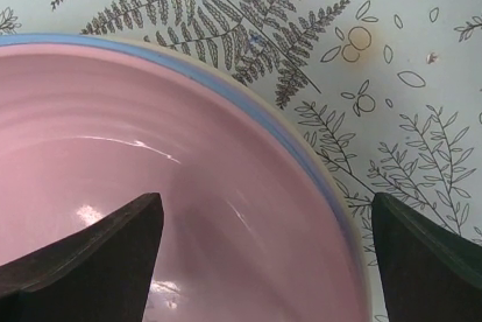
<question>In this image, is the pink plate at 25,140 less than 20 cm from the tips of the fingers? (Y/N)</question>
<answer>Y</answer>
